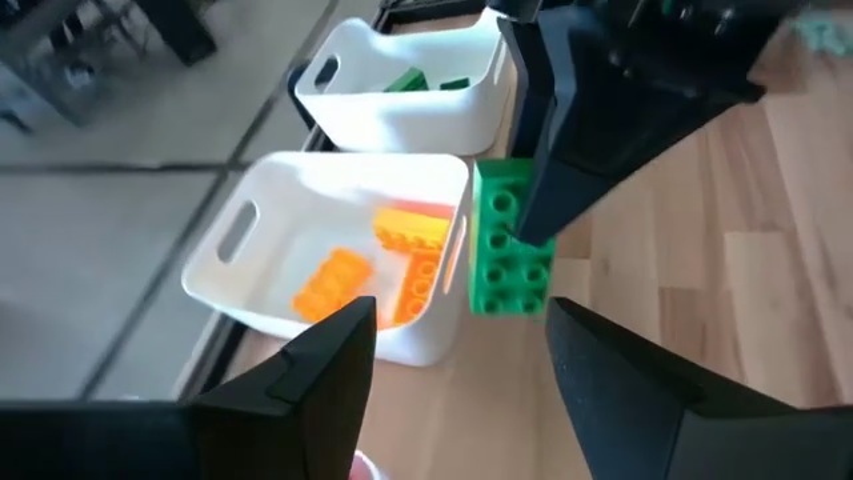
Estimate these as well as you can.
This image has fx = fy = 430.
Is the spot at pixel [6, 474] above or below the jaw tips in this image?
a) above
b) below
b) below
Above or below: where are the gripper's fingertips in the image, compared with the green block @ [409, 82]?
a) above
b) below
b) below
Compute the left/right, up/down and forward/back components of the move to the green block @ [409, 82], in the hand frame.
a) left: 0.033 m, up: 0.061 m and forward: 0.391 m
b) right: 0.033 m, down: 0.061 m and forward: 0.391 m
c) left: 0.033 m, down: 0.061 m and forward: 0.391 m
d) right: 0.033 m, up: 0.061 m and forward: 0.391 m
a) left: 0.033 m, up: 0.061 m and forward: 0.391 m
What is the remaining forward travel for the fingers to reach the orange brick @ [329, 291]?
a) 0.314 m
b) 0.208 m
b) 0.208 m
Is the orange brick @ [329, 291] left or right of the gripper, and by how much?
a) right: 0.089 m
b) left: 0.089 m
b) left: 0.089 m
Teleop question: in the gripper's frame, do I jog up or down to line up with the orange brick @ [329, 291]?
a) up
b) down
b) down
